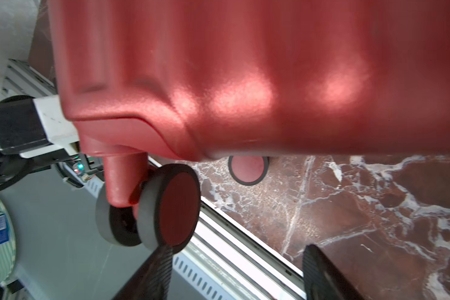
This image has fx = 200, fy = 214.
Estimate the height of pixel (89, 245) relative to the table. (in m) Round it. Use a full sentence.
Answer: Relative to the table, the height of pixel (89, 245) is 0.00 m.
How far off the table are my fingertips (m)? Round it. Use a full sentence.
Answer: To bring its tips level with the table, the hand must descend 0.23 m.
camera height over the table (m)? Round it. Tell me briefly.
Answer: The lens's height over the table is 0.31 m.
